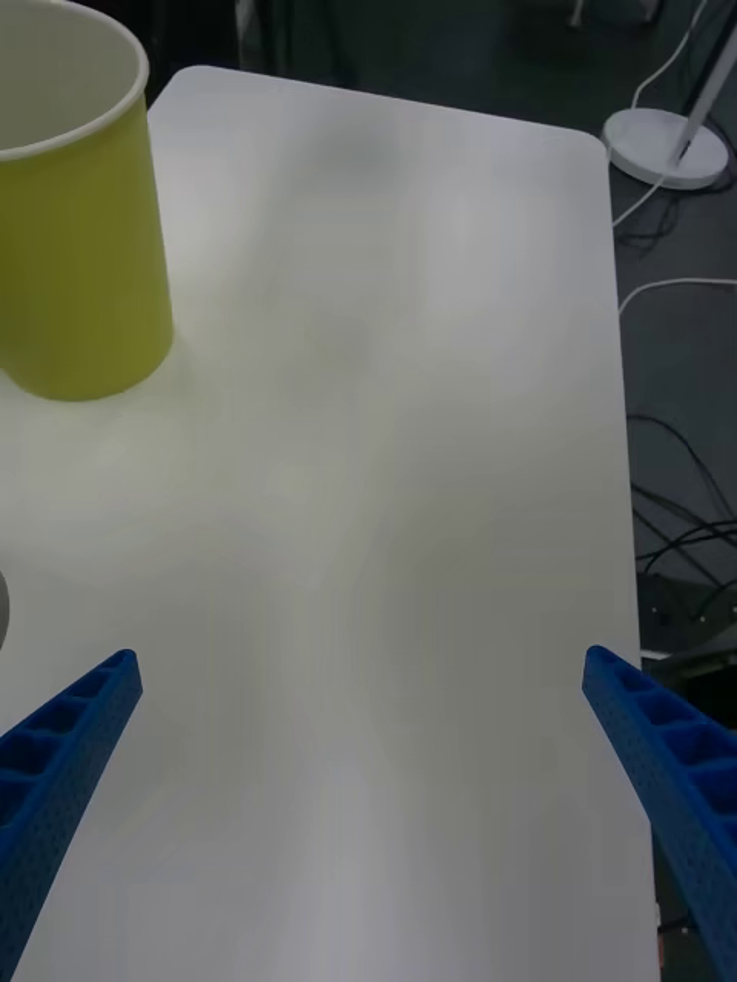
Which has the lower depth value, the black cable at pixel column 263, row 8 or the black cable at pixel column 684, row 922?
The black cable at pixel column 684, row 922
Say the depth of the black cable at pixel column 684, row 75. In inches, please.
About 100.7 inches
